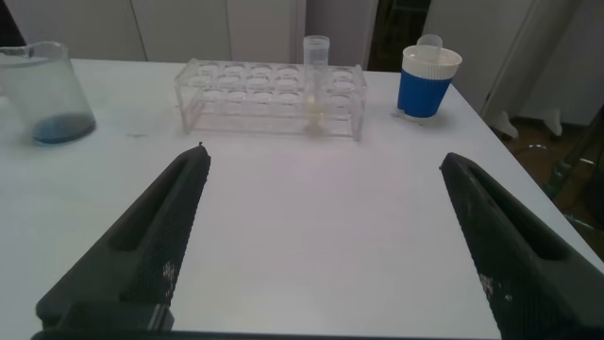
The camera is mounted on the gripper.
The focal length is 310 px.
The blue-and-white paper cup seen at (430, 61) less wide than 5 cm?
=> no
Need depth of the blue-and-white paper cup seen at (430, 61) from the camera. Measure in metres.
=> 0.404 m
